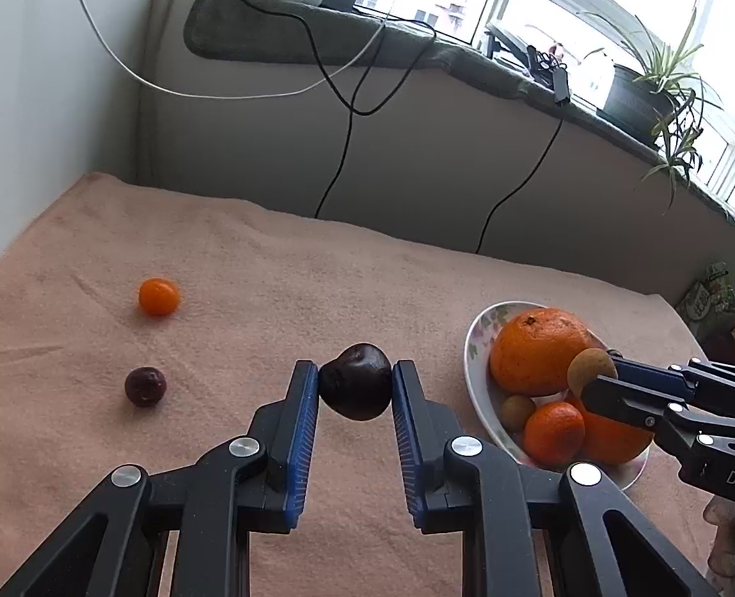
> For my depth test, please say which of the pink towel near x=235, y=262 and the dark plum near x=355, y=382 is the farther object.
That would be the pink towel.
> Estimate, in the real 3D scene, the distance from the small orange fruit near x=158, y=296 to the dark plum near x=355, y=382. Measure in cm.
Around 17.3 cm, point to point.
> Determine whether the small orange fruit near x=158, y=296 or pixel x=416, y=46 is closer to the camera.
The closer one is the small orange fruit near x=158, y=296.
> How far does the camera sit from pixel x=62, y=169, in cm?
I'd estimate 26.5 cm.
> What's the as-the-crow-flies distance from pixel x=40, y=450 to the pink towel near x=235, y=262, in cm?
Looks like 20.1 cm.
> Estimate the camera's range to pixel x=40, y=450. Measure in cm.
Looks like 14.0 cm.
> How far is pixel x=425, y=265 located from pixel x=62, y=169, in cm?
Close to 36.2 cm.
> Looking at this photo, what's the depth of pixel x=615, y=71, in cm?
Around 54.0 cm.
